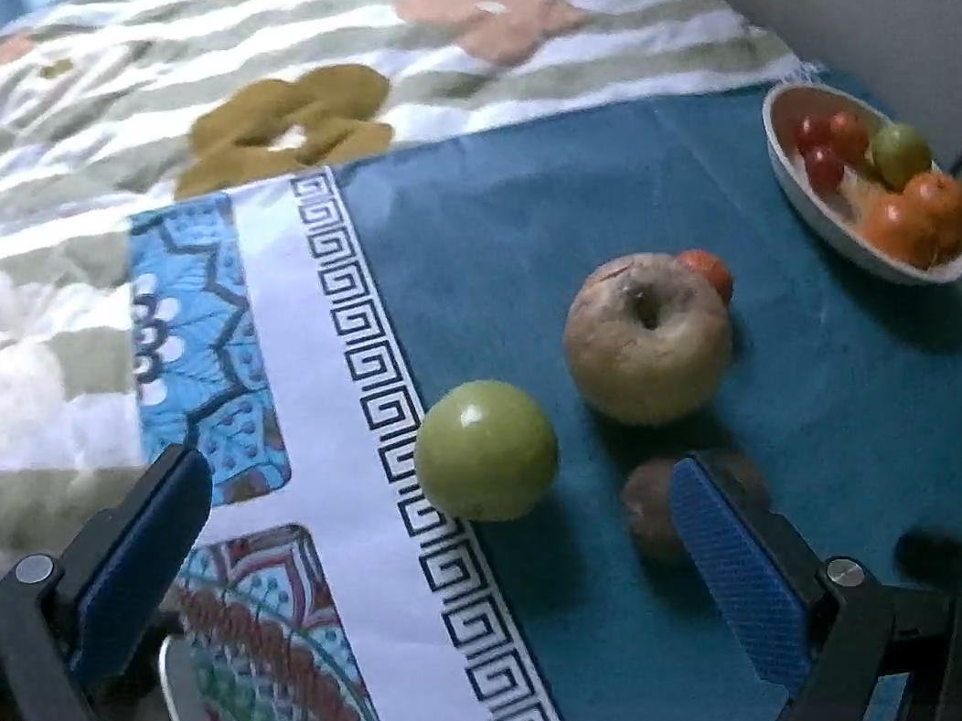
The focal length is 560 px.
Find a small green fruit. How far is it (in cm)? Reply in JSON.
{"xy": [484, 444], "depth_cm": 18.8}
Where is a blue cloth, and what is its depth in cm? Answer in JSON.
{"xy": [855, 378], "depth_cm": 25.4}
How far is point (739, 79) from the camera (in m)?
0.730
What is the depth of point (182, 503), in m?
0.092
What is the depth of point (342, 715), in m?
0.167
